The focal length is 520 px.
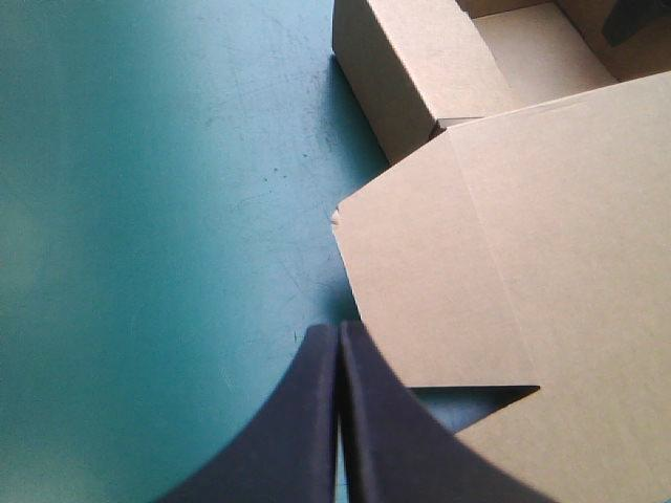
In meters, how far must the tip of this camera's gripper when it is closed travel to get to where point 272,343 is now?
0.261

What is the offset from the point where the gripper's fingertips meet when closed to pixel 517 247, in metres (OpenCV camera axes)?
(0.094, -0.020, 0.149)

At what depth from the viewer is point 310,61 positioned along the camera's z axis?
0.503 metres

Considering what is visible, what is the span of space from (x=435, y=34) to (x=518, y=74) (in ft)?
0.567

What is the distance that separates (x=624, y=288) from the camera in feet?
0.843

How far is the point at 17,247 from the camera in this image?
1.281 ft

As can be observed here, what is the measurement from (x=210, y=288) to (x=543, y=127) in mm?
251

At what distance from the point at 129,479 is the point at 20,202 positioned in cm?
22.6

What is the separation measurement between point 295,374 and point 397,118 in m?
0.330

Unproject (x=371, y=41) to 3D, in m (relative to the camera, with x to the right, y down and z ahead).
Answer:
(0.031, -0.142, 0.399)

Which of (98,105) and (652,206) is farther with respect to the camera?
(98,105)

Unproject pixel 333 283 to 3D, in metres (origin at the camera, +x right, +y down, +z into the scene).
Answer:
(0.002, 0.045, 0.397)

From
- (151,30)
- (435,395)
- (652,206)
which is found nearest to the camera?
(652,206)

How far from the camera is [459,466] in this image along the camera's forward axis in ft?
0.211

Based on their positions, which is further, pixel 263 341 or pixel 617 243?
pixel 263 341

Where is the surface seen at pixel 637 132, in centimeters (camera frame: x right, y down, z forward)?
(15.5, -4.7, 26.5)

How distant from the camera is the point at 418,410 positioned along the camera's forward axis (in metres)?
0.081

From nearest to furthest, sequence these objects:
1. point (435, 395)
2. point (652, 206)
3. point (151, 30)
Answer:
point (652, 206), point (435, 395), point (151, 30)

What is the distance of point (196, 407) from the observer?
1.142ft

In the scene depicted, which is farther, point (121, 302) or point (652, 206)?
point (121, 302)

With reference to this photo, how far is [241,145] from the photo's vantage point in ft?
1.477

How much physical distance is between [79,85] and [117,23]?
0.082 metres

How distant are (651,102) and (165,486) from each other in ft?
1.159

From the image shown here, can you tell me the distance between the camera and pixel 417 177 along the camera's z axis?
291 millimetres

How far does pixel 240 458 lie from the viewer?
6.9 cm

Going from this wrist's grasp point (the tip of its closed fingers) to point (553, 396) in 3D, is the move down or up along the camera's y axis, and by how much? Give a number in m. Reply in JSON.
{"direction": "down", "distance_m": 0.054}

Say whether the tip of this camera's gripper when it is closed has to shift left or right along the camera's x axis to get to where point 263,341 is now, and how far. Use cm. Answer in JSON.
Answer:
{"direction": "left", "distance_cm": 5.0}
